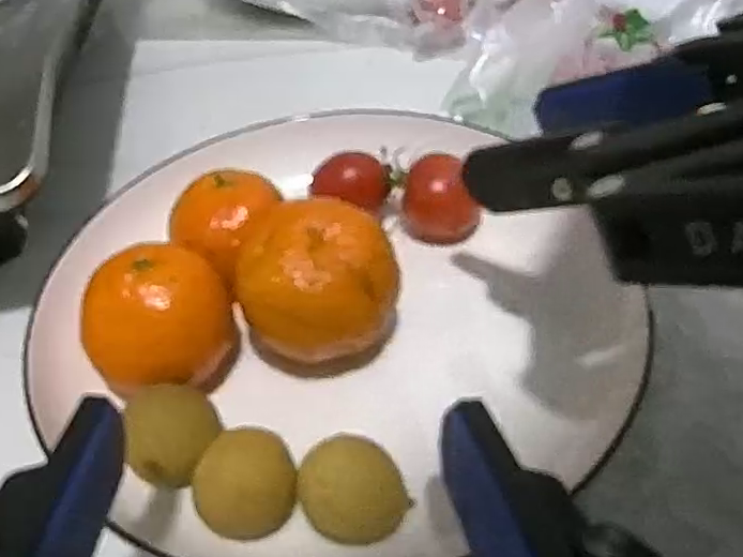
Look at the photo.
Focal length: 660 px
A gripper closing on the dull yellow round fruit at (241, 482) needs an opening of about 2 centimeters.
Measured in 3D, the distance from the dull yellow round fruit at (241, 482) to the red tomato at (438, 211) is 11 centimeters.
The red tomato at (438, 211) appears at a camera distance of 21 centimeters.
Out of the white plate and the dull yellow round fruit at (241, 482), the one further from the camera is the white plate.
